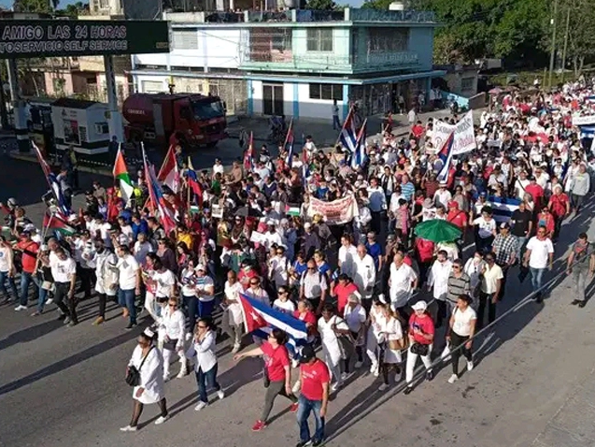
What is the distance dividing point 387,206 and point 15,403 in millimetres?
9042

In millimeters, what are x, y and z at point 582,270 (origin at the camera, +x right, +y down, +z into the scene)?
(4894, 810, 11975)

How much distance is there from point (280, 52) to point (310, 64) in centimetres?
218

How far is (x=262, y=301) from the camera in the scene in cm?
986

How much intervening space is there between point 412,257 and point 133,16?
153 feet

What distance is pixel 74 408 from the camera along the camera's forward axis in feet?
30.3

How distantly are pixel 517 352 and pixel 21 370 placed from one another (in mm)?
7316

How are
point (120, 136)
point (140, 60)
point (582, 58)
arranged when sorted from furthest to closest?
point (582, 58)
point (140, 60)
point (120, 136)

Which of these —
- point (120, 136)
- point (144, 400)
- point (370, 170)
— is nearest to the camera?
point (144, 400)

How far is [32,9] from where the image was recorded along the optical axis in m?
77.0

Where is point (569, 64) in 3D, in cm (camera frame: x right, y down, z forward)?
(2825, -1646, 7267)

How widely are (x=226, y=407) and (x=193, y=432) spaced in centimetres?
68

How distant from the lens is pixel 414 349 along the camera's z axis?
9034 millimetres

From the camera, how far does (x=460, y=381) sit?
9.70 meters

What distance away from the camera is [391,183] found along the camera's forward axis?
52.3 feet

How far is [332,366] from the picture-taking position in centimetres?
904

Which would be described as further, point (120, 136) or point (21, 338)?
point (120, 136)

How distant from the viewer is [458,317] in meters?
9.24

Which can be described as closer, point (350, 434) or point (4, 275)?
point (350, 434)

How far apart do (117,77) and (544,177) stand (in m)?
38.0

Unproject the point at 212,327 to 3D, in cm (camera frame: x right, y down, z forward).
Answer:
(-105, 129, 880)

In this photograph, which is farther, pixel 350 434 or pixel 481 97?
pixel 481 97

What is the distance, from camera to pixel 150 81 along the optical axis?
43150 mm
